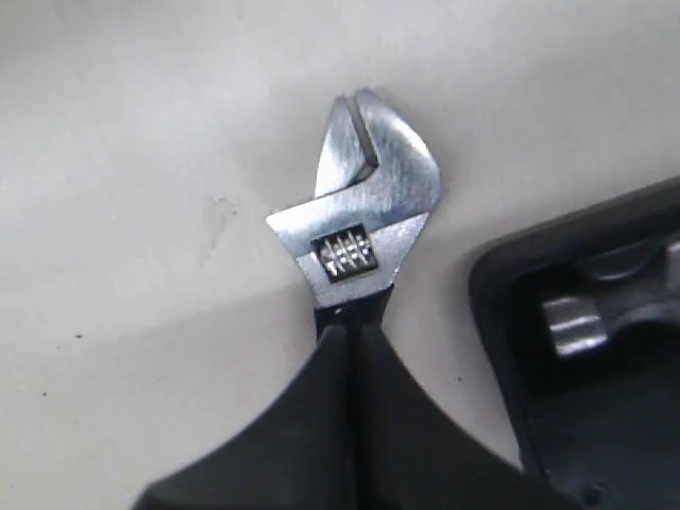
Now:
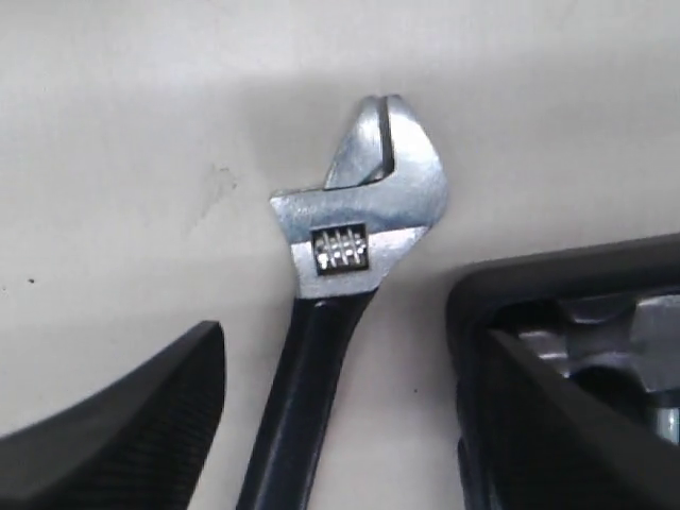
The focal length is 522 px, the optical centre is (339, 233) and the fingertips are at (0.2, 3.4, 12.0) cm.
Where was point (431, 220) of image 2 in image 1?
[429, 206]
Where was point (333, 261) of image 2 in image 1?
[341, 267]
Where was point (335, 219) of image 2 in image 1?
[332, 224]
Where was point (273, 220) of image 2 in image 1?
[275, 238]
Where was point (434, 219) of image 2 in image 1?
[431, 204]
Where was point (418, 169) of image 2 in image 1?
[402, 158]
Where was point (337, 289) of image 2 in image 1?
[352, 293]
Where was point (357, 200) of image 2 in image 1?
[349, 201]
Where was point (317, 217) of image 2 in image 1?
[314, 226]
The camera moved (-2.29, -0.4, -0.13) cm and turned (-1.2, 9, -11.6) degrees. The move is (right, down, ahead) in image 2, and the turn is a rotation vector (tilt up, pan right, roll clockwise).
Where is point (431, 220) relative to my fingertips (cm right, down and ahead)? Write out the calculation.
Match in image 1: (429, 206)
Lens distortion: small
With the camera's turn undone = (429, 206) rotated by (1.2, -9, 11.6) degrees = (351, 206)
Parallax in x = 351 - 431 = -80 px
Pixels from centre = 351 - 339 = 12 px
Depth = (focal length × move right - pixels from centre × move ahead) / parallax = (522 × (-2.29) - 12 × (-0.13)) / (-80) = (-1195.38 - (-1.56)) / (-80) = -1193.82 / (-80) = 14.9 cm
Right of the camera = (x - centre x) × depth / focal length = (431 - 339) × 14.9 / 522 = 2.6 cm
Down from the camera = (y - centre y) × depth / focal length = (220 - 233) × 14.9 / 522 = -0.4 cm
From the fingertips = (right, down, depth) - fingertips = (2.6, -0.4, 14.9) - (0.2, 3.4, 12.0) = (2.4, -3.8, 2.9) cm
Between the fingers? no
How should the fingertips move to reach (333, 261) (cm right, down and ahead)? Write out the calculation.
Match in image 1: (341, 267)
Lens distortion: small
With the camera's turn undone = (341, 267) rotated by (1.2, -9, 11.6) degrees = (253, 248)
Parallax in x = 253 - 333 = -80 px
Pixels from centre = 253 - 339 = -86 px
Depth = (focal length × move right - pixels from centre × move ahead) / parallax = (522 × (-2.29) - (-86) × (-0.13)) / (-80) = (-1195.38 - 11.18) / (-80) = -1206.56 / (-80) = 15.1 cm
Right of the camera = (x - centre x) × depth / focal length = (333 - 339) × 15.1 / 522 = -0.2 cm
Down from the camera = (y - centre y) × depth / focal length = (261 - 233) × 15.1 / 522 = 0.8 cm
From the fingertips = (right, down, depth) - fingertips = (-0.2, 0.8, 15.1) - (0.2, 3.4, 12.0) = (-0.4, -2.6, 3.1) cm
Between the fingers? no
